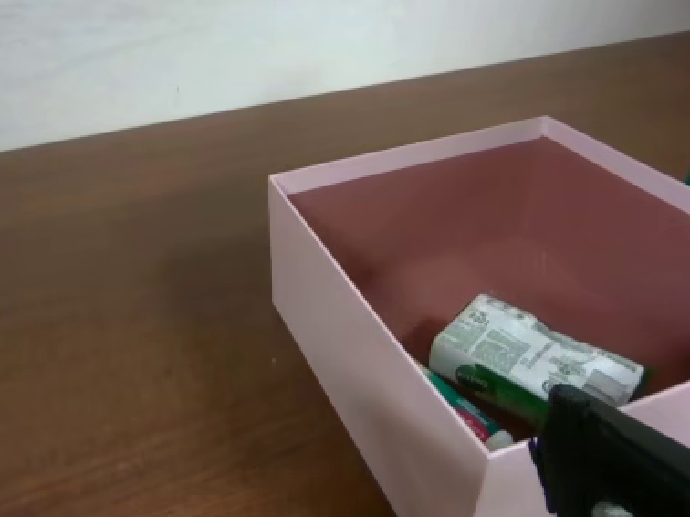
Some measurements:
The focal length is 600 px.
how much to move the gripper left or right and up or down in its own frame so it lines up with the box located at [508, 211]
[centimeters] 16.9 cm right; 10.3 cm down
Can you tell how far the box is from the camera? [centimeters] 39.9 cm
